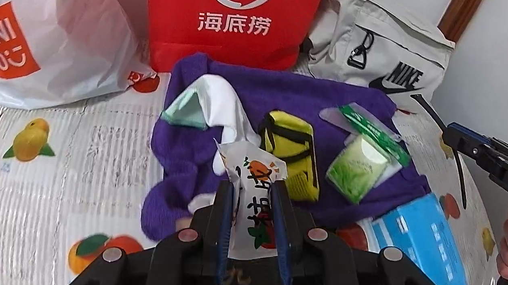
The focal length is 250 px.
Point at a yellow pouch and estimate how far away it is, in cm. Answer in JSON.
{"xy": [291, 151], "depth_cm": 28.5}
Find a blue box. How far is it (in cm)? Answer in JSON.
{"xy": [420, 240], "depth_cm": 20.4}
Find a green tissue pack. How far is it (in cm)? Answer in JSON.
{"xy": [361, 167], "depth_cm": 27.1}
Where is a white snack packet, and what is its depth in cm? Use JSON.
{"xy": [255, 187], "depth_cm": 12.4}
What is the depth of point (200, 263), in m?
0.066
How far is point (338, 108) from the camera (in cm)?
36.3
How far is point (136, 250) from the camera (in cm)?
19.5
